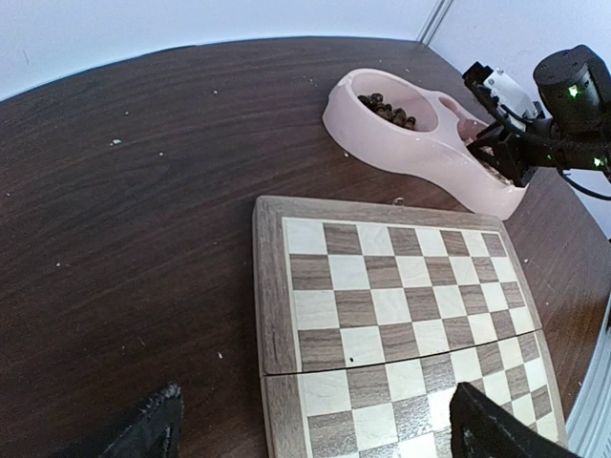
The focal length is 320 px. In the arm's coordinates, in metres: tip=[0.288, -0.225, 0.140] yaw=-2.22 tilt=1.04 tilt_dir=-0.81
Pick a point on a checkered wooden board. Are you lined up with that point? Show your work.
Checkered wooden board: at (383, 410)
Where the gripper would land if lowered vertically: (271, 417)
Gap right in the image ≈ 0.076 m
Gap up in the image ≈ 0.005 m
Image right, in the arm's axes = (cos(yaw), sin(yaw)) = (cos(-2.22), sin(-2.22)) = (-0.605, -0.797)
Image up, in the arm's axes = (-sin(yaw), cos(yaw)) = (0.797, -0.605)
Move = gap right × image right + gap up × image up = 0.076 × (-0.605, -0.797) + 0.005 × (0.797, -0.605) = (-0.042, -0.064) m
Goal = tip + move = (0.288, -0.225) + (-0.042, -0.064) = (0.246, -0.289) m
Length of the move = √((-0.042)² + (-0.064)²) = 0.077 m
Lined up (within 0.02 m)? 0.077 ≥ 0.02, so no
